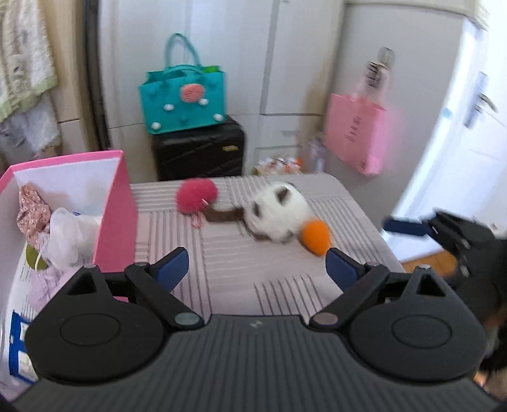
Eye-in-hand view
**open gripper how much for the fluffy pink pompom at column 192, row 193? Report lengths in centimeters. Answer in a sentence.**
From the image, the width of the fluffy pink pompom at column 192, row 193 is estimated at 6.2 cm.

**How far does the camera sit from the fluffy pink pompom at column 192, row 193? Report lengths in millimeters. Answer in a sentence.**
Relative to the camera, the fluffy pink pompom at column 192, row 193 sits at a depth of 326 mm.

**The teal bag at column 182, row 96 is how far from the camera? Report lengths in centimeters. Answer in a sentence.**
The estimated depth of the teal bag at column 182, row 96 from the camera is 69.9 cm.

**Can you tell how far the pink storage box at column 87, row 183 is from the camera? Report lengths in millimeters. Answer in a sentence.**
Looking through the camera, the pink storage box at column 87, row 183 is about 261 mm away.

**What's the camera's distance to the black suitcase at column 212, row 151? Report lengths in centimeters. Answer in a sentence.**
The black suitcase at column 212, row 151 has a depth from the camera of 85.4 cm.

